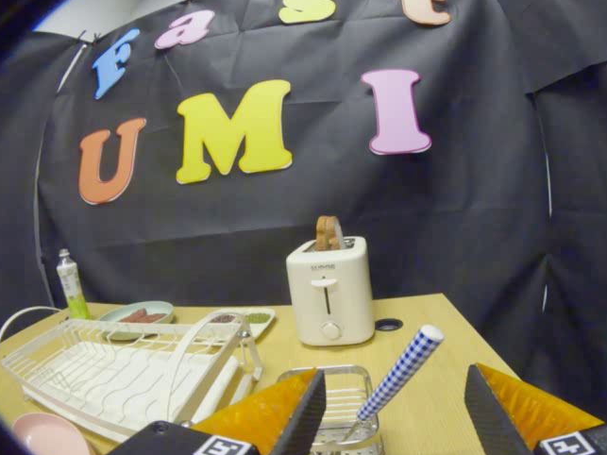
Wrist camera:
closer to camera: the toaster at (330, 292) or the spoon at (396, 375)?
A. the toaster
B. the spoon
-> B. the spoon
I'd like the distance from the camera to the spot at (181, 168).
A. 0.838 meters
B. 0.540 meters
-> A. 0.838 meters
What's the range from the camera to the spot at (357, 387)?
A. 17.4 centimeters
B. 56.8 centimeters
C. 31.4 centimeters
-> C. 31.4 centimeters
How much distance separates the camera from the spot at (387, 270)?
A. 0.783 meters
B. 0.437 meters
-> A. 0.783 meters
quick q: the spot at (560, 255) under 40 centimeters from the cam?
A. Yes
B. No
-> B. No
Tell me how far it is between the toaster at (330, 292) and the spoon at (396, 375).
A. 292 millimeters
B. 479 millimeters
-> A. 292 millimeters
